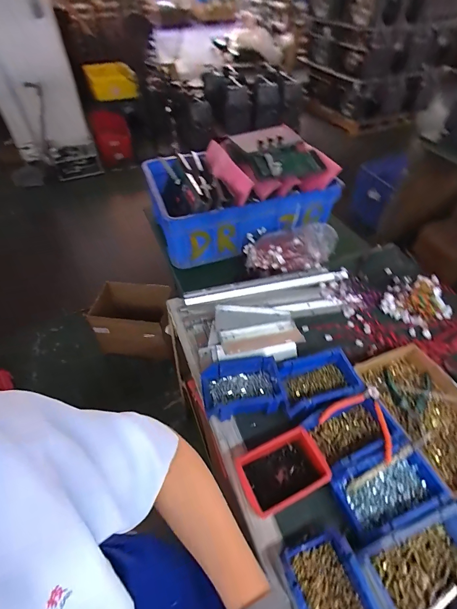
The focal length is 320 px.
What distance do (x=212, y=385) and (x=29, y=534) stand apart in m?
0.512

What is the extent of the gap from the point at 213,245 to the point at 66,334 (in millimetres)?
1217

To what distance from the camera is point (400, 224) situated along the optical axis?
2.182 metres

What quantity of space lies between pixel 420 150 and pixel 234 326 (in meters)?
1.746

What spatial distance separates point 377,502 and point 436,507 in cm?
8.6

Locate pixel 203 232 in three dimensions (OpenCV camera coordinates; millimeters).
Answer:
(-76, -225, 978)

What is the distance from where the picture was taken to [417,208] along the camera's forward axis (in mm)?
2112

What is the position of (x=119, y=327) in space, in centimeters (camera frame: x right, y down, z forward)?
(-51.6, 10.9, 149.9)

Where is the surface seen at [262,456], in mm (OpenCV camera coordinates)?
(62, 279, 580)

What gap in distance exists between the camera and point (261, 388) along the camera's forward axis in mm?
686

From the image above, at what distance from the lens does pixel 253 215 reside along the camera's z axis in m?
1.006

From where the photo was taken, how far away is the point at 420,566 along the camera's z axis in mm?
485

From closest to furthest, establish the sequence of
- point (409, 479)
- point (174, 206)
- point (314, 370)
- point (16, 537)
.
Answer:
point (16, 537), point (409, 479), point (314, 370), point (174, 206)

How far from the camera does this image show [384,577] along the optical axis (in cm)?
47.5

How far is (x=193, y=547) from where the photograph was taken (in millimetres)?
306

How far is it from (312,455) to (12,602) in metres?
0.506

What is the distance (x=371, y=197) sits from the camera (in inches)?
91.15

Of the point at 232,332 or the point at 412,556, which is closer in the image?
the point at 412,556

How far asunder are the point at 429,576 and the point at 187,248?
35.91 inches

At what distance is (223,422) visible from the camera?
647 millimetres

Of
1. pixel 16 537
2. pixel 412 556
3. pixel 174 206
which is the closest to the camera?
pixel 16 537

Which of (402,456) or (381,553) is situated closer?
(381,553)

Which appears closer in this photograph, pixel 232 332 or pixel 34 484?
pixel 34 484
